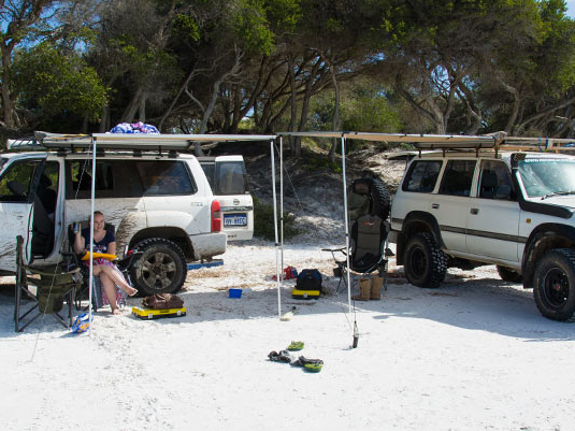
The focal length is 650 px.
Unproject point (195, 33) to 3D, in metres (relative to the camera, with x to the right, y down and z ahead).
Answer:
(-2.59, -5.07, 18.34)

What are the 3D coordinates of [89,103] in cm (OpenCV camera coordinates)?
(-515, -290, 1688)

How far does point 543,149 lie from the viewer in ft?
30.9

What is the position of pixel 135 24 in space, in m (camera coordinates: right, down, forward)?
(-4.23, -5.32, 18.24)

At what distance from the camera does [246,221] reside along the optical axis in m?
9.31

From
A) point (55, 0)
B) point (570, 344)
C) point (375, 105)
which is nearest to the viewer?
point (570, 344)

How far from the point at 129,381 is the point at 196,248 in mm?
3490

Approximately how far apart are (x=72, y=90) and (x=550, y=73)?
47.3 ft

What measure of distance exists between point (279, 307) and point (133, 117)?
1379 cm

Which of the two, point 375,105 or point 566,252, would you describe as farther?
point 375,105

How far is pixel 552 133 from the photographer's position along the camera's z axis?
1247 inches

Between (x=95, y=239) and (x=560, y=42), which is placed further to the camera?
(x=560, y=42)

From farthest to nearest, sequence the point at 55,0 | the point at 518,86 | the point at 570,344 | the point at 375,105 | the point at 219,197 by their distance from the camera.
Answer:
the point at 375,105, the point at 518,86, the point at 55,0, the point at 219,197, the point at 570,344

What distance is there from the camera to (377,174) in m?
21.5

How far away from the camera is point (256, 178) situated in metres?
20.9

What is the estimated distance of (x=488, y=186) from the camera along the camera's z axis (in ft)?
29.7

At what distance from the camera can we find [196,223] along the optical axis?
8687mm

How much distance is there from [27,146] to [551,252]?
21.7 ft

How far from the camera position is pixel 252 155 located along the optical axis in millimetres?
24389

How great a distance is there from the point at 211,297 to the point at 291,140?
49.2 ft

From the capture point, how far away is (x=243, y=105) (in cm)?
2809

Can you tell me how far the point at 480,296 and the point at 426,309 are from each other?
1411 millimetres

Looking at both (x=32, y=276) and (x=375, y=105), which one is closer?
(x=32, y=276)
